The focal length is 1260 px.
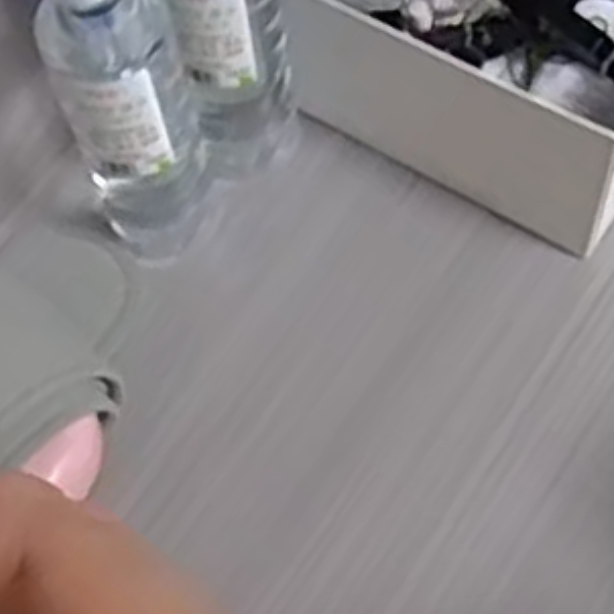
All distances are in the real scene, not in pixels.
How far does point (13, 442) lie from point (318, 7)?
0.261 metres

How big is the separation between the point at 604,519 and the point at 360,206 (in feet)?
0.737

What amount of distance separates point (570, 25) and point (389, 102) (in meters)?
0.111

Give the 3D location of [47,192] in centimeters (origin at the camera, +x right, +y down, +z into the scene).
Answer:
(-14.6, -6.5, 71.1)

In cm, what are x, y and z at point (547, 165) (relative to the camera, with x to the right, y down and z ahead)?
(12.1, -7.1, 63.2)

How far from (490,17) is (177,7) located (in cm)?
20.1

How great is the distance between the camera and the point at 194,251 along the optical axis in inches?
27.96

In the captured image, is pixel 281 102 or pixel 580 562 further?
pixel 281 102

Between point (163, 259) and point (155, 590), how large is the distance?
25.9 centimetres

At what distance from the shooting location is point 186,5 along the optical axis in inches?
23.19

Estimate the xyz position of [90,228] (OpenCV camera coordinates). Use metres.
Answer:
(-0.122, -0.044, 0.709)

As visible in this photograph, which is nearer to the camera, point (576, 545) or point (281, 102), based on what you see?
point (576, 545)

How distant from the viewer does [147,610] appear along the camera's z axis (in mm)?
471

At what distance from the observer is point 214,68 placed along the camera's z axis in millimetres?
633

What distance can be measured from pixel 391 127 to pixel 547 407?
0.591 feet

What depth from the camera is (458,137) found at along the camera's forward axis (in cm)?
65.8

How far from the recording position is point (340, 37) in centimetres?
63.7

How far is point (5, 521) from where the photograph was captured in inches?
20.33

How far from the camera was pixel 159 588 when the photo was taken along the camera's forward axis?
0.489 meters

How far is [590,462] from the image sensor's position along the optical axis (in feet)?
2.016
